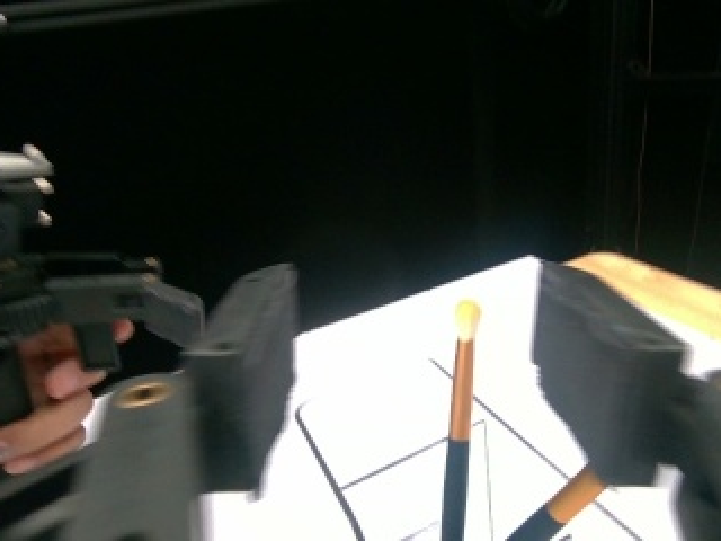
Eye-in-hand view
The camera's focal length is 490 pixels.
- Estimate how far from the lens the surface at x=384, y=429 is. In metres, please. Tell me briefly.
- 0.318 m or so.
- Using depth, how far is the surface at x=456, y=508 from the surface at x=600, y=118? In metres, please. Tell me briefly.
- About 1.321 m, straight-line.
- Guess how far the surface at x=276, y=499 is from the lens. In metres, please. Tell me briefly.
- 0.278 m from the camera.
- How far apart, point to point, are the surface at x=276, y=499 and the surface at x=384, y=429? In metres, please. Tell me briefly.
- Roughly 0.080 m in a straight line.
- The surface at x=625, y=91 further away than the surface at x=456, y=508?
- Yes
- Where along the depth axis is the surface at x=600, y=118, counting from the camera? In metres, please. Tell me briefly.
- Around 1.247 m.
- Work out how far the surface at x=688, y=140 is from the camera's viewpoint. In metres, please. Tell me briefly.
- Somewhere near 1.289 m.
